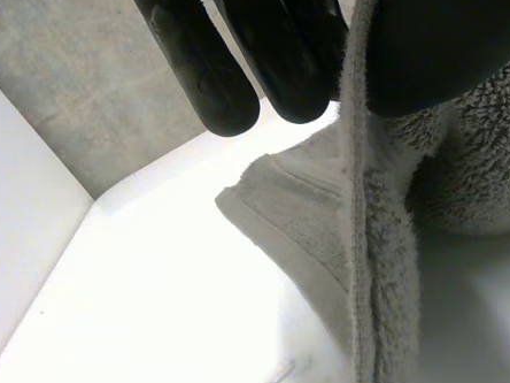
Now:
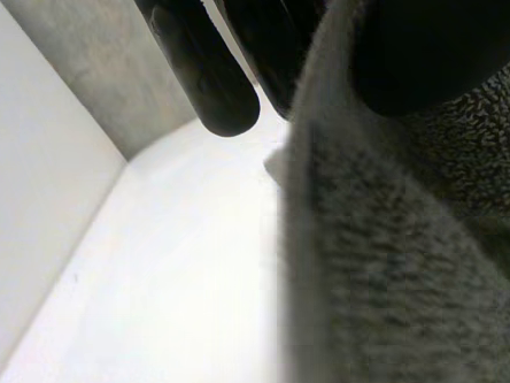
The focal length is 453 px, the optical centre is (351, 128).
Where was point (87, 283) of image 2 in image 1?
[52, 318]
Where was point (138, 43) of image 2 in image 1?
[104, 88]
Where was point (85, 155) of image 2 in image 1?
[52, 197]
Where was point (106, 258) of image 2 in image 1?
[70, 293]
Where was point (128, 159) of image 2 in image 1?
[94, 198]
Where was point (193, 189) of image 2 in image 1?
[153, 225]
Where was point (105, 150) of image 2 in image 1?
[71, 190]
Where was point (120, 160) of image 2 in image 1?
[86, 199]
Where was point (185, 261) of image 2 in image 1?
[142, 292]
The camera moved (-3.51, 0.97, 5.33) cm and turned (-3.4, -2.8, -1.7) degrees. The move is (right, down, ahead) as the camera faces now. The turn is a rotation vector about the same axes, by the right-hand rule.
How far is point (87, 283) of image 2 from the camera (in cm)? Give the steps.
In image 1: (52, 318)
Lens distortion: small
Without the rotation = (52, 318) rotated by (3.4, 2.8, 1.7) degrees = (84, 274)
Parallax in y = 274 - 283 = -9 px, too small to triangulate
Depth: about 38.8 cm
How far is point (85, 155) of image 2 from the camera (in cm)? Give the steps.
In image 1: (52, 197)
Lens distortion: small
Without the rotation = (52, 197) rotated by (3.4, 2.8, 1.7) degrees = (83, 160)
Parallax in y = 160 - 155 = 5 px, too small to triangulate
Depth: about 58.4 cm
